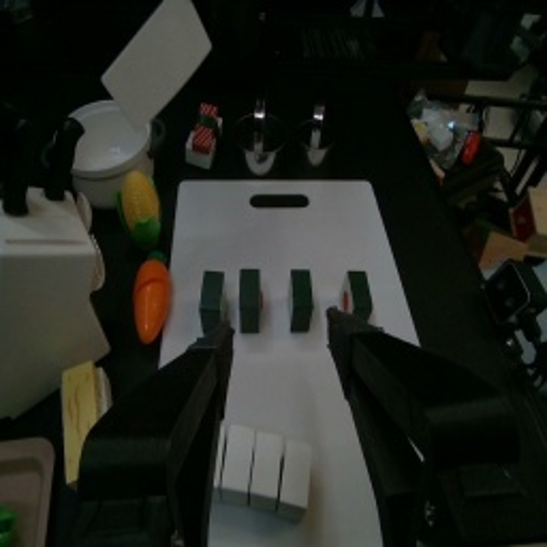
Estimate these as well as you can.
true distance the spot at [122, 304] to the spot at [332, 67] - 51 centimeters
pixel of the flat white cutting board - [283, 321]
